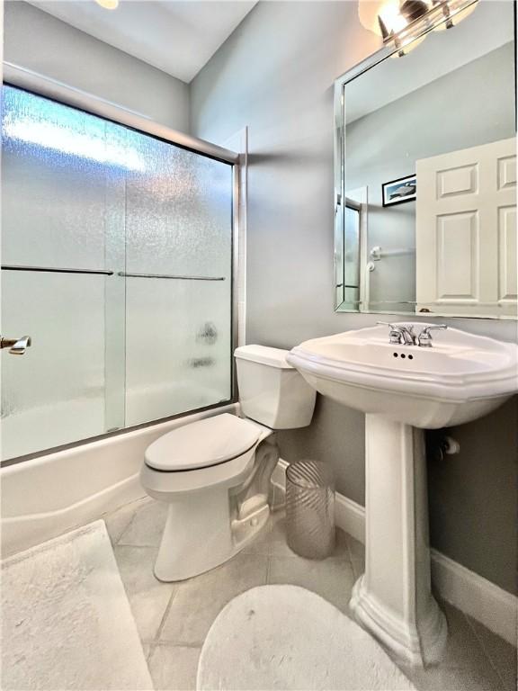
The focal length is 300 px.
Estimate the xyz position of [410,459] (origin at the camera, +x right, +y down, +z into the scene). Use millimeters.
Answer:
(412, 310, 823)

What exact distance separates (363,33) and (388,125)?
0.39 m

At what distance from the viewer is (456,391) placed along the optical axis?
0.58 m

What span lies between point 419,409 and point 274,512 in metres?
1.02

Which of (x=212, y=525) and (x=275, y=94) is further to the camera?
(x=275, y=94)

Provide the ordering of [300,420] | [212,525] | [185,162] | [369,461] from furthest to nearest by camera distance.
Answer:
[185,162] → [300,420] → [212,525] → [369,461]

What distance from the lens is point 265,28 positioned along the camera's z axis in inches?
61.4

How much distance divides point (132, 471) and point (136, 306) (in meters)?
0.86

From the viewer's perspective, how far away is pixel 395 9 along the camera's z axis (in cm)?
104

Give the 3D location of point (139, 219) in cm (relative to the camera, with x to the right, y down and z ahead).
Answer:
(-65, -69, 166)

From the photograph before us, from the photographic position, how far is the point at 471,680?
0.77m

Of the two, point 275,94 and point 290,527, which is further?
point 275,94

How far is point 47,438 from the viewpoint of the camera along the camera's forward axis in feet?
4.47

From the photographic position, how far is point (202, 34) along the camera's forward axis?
1.80 metres

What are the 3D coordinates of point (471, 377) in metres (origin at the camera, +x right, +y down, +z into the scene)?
(0.42, 0.06, 0.60)

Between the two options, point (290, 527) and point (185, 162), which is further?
point (185, 162)

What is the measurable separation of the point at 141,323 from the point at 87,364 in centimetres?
35

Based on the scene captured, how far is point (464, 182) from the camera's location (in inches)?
36.9

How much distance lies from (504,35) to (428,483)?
1374 mm

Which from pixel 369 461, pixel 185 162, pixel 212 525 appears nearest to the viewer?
pixel 369 461

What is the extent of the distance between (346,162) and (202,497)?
1.42 metres

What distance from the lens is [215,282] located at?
1.86 meters

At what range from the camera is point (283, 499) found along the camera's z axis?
4.90 feet
